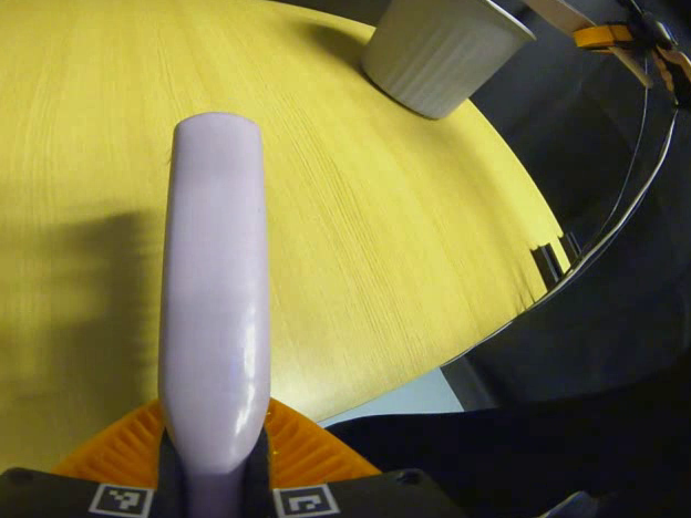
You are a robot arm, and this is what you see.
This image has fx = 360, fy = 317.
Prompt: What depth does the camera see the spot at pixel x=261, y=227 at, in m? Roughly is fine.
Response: Roughly 0.12 m.

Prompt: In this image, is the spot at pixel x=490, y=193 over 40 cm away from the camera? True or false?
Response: true

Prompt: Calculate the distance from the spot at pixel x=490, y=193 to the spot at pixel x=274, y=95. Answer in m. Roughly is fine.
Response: Best guess: 0.35 m.

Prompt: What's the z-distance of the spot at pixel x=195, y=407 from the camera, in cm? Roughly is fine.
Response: Looks like 9 cm.

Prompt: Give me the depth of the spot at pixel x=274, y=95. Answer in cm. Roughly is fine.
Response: Estimated at 35 cm.

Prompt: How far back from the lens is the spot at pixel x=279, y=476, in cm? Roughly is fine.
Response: 8 cm.

